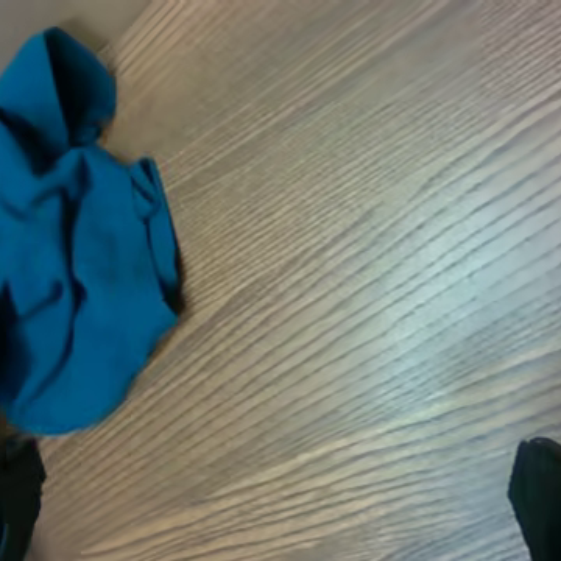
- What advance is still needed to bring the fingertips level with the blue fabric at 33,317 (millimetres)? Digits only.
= 271
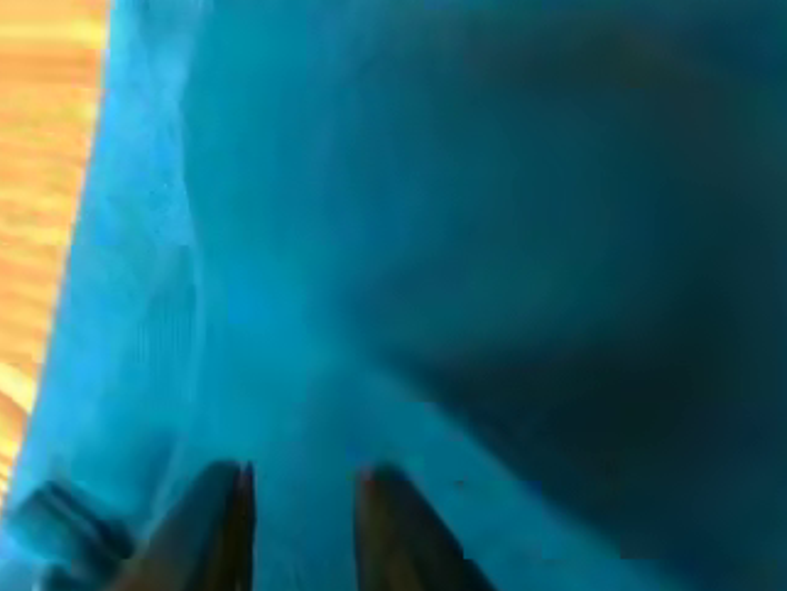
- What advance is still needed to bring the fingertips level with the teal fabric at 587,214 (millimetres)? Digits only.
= 44
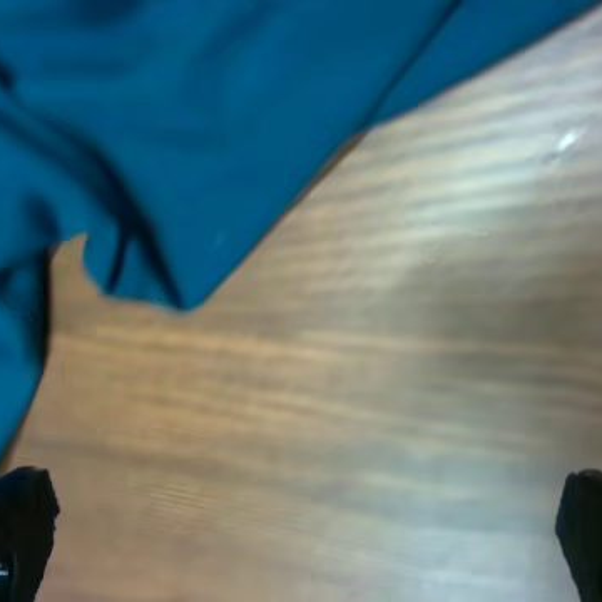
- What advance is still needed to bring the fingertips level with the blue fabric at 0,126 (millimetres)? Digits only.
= 237
